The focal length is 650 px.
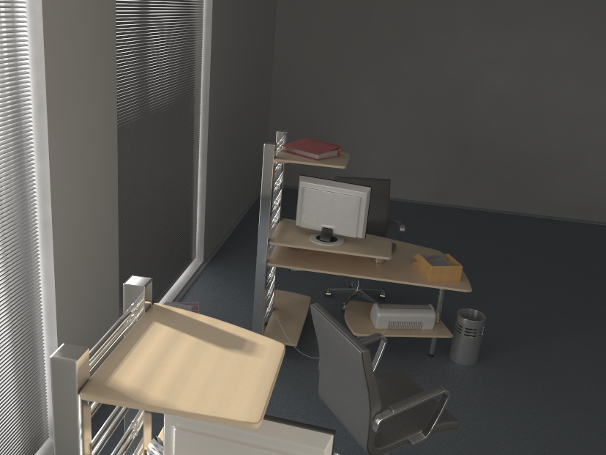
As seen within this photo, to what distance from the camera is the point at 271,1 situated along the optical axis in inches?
312

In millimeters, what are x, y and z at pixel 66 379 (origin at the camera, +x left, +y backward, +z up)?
(600, -1624, -386)

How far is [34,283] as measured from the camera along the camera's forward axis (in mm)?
3163

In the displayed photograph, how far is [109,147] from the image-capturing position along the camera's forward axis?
3706mm

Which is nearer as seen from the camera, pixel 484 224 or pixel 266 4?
pixel 266 4

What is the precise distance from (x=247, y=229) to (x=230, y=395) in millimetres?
5652

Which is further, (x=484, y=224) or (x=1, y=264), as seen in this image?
(x=484, y=224)

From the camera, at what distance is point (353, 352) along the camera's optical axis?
290 centimetres

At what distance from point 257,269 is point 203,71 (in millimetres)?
2054

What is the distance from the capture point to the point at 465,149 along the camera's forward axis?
860cm

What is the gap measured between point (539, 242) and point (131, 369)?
22.3ft

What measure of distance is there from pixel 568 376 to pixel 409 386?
1.94m

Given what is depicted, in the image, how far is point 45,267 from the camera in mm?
3222

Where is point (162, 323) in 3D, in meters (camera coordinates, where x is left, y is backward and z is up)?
(0.44, -2.01, -0.30)

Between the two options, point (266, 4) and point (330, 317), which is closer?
point (330, 317)

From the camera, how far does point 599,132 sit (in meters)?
8.30

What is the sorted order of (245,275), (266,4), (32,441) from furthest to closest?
1. (266,4)
2. (245,275)
3. (32,441)

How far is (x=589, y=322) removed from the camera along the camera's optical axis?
18.9ft

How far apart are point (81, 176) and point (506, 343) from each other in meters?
3.57

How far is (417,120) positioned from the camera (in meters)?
8.56

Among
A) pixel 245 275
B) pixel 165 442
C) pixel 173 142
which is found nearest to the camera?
pixel 165 442

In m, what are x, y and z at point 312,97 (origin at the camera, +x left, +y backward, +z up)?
(-0.13, -8.65, 1.72)

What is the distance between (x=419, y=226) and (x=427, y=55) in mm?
2210
